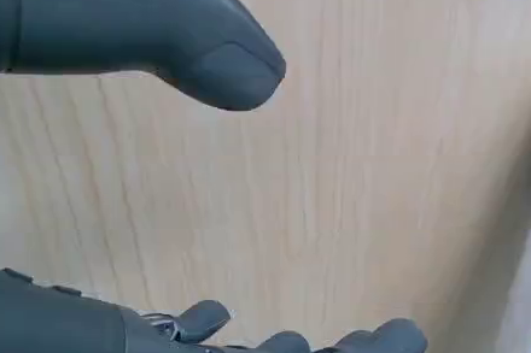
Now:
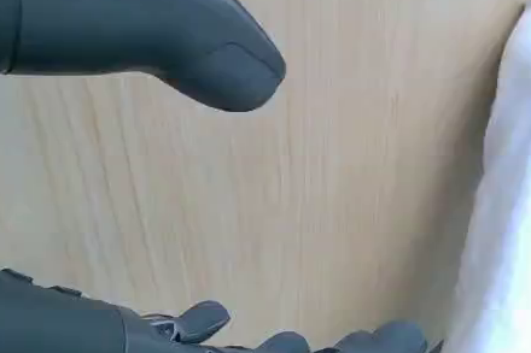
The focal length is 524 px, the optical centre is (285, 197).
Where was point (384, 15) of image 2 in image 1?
[434, 47]
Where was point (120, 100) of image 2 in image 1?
[122, 141]
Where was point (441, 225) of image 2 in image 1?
[485, 269]
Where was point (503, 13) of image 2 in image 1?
out of view
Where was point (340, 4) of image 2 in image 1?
[384, 35]
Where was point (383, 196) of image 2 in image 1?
[421, 240]
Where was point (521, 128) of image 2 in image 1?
out of view
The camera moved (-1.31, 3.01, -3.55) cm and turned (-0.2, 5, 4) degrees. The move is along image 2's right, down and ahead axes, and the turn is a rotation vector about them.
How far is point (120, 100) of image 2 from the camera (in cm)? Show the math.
Match in image 1: (122, 141)
Lens distortion: small
With the camera's turn undone = (122, 141) rotated by (0.2, -5, -4) degrees = (67, 151)
Parallax in x = 67 - 120 = -53 px
Pixels from centre = 67 - 285 = -218 px
Depth = (focal length * move right - pixels from centre * move ahead) / parallax = (524 * (-1.31) - (-218) * (-3.55)) / (-53) = (-686.44 - 773.9) / (-53) = -1460.34 / (-53) = 27.6 cm
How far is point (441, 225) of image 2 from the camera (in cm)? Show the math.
Match in image 1: (485, 269)
Lens distortion: small
With the camera's turn undone = (485, 269) rotated by (0.2, -5, -4) degrees = (438, 253)
Parallax in y = 253 - 225 = 28 px
Pixels from centre = 253 - 197 = 56 px
Depth = (focal length * move down - pixels from centre * move ahead) / parallax = (524 * 3.01 - 56 * (-3.55)) / 28 = (1577.24 - (-198.8)) / 28 = 1776.04 / 28 = 63.4 cm
